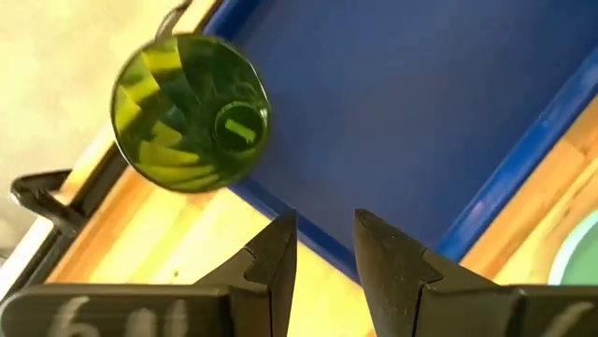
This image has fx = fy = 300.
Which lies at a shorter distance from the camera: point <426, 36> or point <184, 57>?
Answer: point <184, 57>
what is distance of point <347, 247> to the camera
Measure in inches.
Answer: roughly 13.4 inches
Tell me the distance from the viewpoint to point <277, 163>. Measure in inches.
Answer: roughly 13.1 inches
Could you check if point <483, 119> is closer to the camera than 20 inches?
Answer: yep
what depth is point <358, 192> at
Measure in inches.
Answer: roughly 13.2 inches
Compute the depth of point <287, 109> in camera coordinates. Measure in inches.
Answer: roughly 12.9 inches
